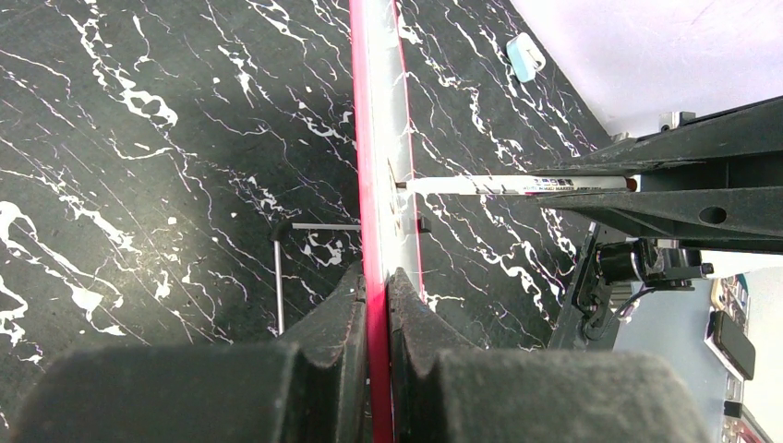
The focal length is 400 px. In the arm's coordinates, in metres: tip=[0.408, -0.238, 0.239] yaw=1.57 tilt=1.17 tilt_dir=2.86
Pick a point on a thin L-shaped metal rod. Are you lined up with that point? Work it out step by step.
Thin L-shaped metal rod: pixel (280, 277)
Spot straight below the gripper: (234, 293)
Gap right in the picture ≈ 0.038 m
Gap up in the picture ≈ 0.015 m
Picture right, in the arm's axes = (cos(yaw), sin(yaw)) = (cos(1.57), sin(1.57)) = (0.001, 1.000)
Picture up, in the arm's axes = (-sin(yaw), cos(yaw)) = (-1.000, 0.001)
Move = gap right × picture right + gap up × picture up = 0.038 × (0.001, 1.000) + 0.015 × (-1.000, 0.001) = (-0.015, 0.038) m
Target = tip + move = (0.408, -0.238) + (-0.015, 0.038) = (0.393, -0.200) m
Distance to move = √((-0.015)² + 0.038²) = 0.041 m
Lined up (within 0.02 m)? 0.041 ≥ 0.02, so no
